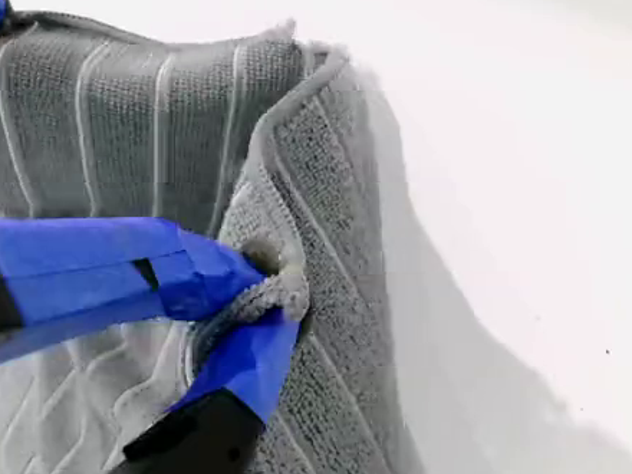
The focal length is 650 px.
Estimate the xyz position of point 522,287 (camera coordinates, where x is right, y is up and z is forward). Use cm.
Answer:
(6.4, -1.6, 20.0)

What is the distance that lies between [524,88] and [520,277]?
0.06 m

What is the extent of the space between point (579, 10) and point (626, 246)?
0.240 ft

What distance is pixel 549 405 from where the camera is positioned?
19.2 cm

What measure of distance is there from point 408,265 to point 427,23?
0.284 feet

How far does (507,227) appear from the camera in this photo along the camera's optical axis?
0.20m

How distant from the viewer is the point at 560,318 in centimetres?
19.2

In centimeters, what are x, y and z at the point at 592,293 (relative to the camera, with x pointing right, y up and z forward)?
(8.0, -1.7, 18.7)

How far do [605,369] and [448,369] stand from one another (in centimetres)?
5.0

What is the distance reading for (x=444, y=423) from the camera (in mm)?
214

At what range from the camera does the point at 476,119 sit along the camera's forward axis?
21.4 cm

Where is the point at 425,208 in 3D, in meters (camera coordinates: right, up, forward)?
(0.038, 0.010, 0.225)

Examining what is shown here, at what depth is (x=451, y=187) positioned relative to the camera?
0.719 ft

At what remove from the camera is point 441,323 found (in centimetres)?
21.8

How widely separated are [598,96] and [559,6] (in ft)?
0.11

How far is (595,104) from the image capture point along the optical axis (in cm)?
18.9

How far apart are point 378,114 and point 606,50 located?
3.20 inches

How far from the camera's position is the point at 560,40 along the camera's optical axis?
19.8cm
